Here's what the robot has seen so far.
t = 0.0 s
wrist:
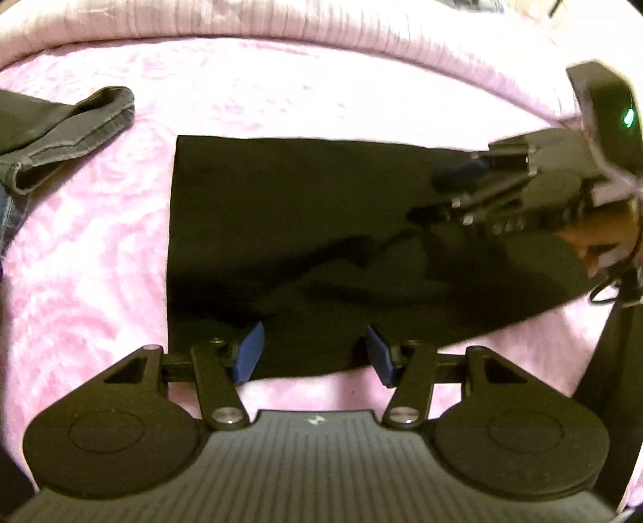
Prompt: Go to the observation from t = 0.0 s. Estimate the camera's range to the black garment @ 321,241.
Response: about 19 centimetres

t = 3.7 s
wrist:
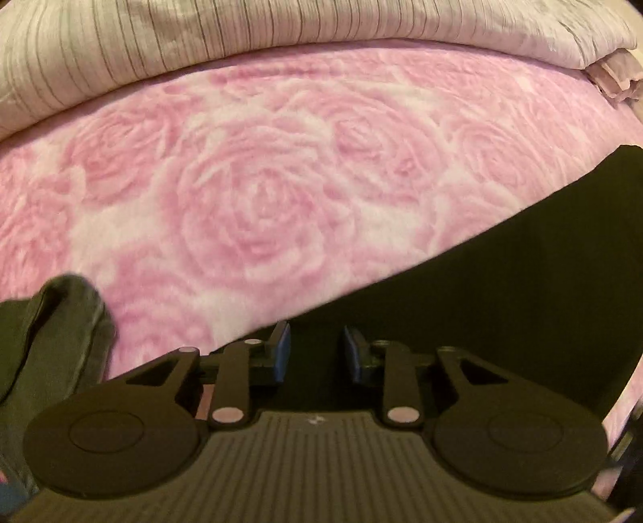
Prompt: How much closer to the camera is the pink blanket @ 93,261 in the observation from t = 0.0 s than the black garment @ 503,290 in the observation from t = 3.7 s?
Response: 4 centimetres

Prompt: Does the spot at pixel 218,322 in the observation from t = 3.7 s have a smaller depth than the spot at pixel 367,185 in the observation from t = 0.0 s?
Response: yes

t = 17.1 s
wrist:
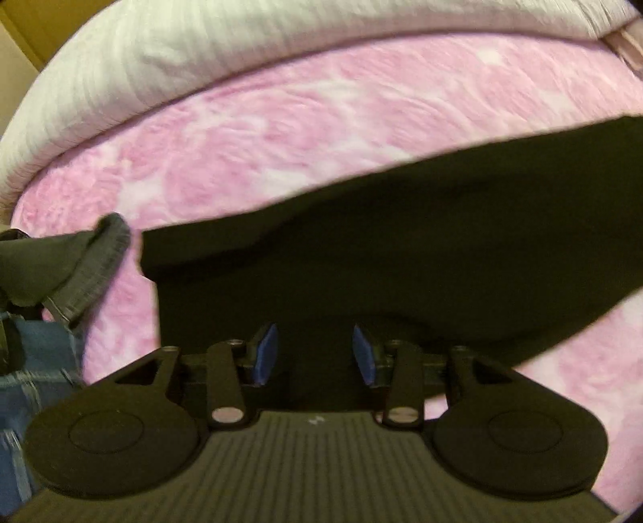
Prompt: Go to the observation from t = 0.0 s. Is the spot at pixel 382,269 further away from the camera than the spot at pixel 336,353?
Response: yes

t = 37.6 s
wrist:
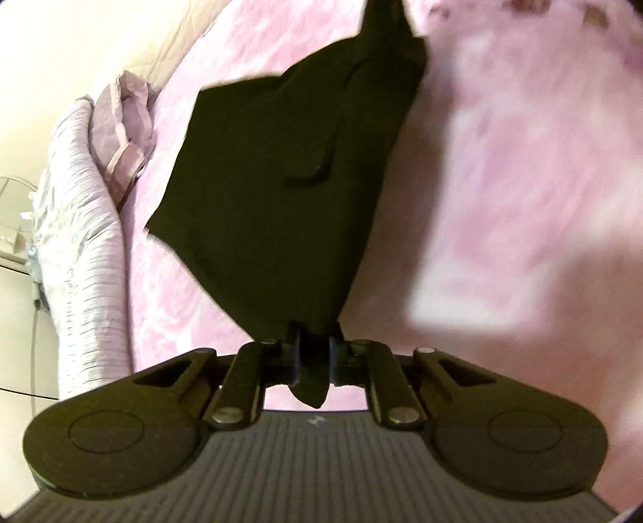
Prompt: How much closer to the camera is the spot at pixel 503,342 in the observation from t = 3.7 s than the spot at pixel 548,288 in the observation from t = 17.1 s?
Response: 6 centimetres

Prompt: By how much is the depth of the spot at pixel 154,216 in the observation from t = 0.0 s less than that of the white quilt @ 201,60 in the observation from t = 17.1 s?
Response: 15 centimetres

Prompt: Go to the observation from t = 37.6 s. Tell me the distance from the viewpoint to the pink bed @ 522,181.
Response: about 14 centimetres

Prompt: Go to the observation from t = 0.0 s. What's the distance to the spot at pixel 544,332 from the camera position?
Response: about 22 centimetres

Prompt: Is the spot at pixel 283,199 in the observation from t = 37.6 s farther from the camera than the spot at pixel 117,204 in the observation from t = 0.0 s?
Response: yes

